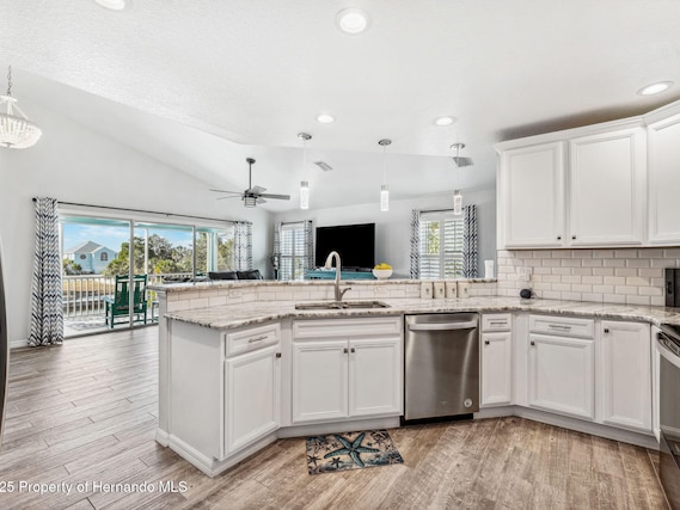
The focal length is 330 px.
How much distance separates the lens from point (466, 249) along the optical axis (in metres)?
6.09

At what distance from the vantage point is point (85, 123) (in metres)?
5.64

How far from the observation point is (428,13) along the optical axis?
1540 mm

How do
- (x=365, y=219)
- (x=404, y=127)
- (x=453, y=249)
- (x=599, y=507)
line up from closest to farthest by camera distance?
(x=599, y=507) → (x=404, y=127) → (x=453, y=249) → (x=365, y=219)

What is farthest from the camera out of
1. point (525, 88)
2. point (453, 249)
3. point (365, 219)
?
point (365, 219)

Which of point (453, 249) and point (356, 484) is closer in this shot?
point (356, 484)

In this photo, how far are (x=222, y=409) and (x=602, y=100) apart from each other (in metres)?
3.27

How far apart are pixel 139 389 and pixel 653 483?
158 inches

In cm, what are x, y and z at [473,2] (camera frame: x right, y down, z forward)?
(60, -113, 147)

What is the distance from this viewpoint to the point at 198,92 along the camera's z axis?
236 cm

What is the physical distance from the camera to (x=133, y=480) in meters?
1.95

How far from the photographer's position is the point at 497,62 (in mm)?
1900

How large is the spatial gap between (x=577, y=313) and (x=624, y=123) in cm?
146

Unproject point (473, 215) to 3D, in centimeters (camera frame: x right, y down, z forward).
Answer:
(247, -72, 601)

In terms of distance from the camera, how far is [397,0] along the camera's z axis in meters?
1.47

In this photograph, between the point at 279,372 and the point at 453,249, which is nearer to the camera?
the point at 279,372

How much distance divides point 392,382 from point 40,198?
229 inches

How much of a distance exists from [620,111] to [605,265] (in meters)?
1.21

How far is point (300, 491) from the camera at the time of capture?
180cm

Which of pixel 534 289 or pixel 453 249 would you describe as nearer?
pixel 534 289

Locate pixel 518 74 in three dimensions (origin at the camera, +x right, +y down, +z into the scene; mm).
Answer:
(1106, -1117, 2016)

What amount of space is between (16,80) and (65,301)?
3.43 m

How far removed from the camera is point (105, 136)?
5.93 meters
